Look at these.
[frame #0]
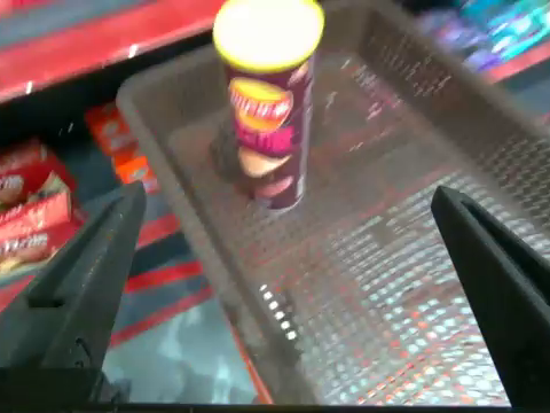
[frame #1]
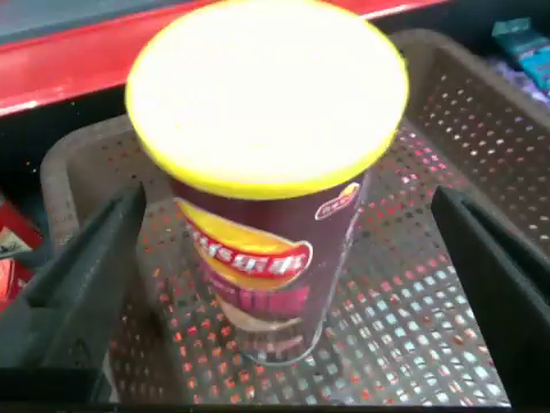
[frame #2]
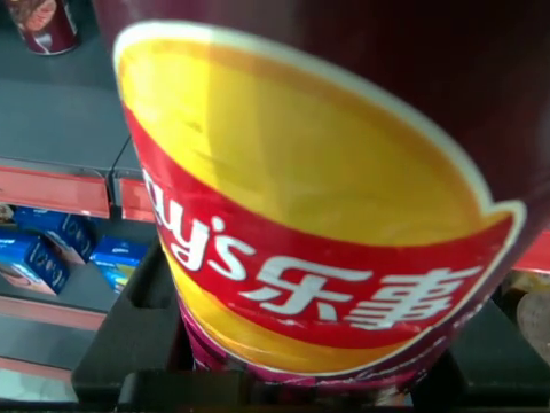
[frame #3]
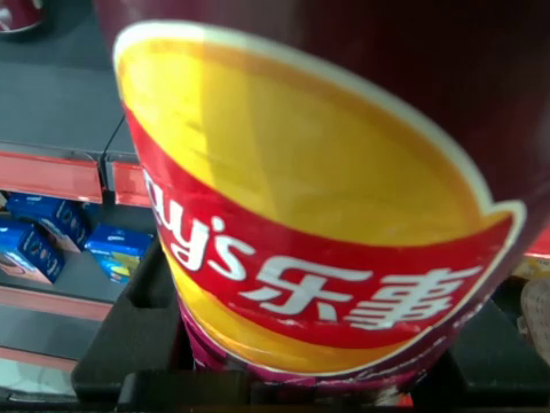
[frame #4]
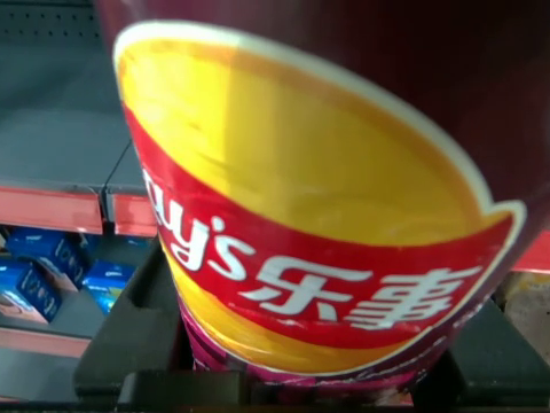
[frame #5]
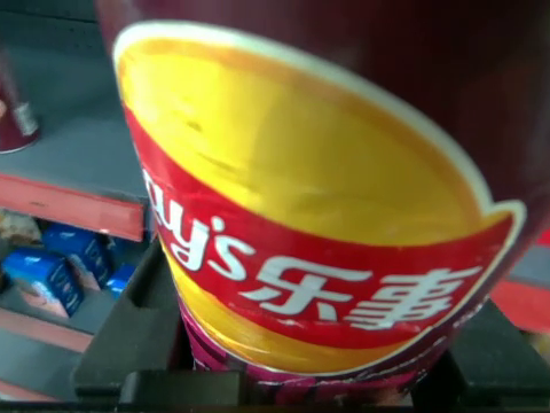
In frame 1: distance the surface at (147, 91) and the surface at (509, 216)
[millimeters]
roughly 353 mm
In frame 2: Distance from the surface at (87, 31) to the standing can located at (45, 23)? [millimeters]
roughly 66 mm
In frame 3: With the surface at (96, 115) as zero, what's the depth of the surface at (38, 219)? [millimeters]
roughly 254 mm
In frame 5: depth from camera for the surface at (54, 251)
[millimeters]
roughly 691 mm
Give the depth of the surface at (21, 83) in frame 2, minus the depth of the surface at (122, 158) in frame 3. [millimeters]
101 mm
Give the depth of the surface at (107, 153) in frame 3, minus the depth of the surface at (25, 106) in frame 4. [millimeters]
-117 mm
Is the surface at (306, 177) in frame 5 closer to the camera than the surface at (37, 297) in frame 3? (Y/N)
Y
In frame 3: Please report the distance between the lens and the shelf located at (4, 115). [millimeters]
roughly 384 mm
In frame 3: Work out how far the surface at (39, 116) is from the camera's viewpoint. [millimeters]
roughly 384 mm
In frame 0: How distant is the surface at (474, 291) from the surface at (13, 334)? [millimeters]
roughly 106 mm
